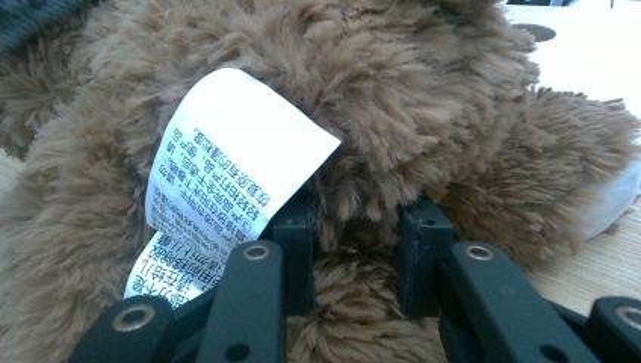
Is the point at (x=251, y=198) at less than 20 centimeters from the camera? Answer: Yes
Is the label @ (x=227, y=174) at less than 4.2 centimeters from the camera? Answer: No
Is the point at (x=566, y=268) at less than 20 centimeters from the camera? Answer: Yes
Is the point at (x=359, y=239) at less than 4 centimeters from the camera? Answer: No
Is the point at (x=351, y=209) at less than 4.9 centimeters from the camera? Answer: No
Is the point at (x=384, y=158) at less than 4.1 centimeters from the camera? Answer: No
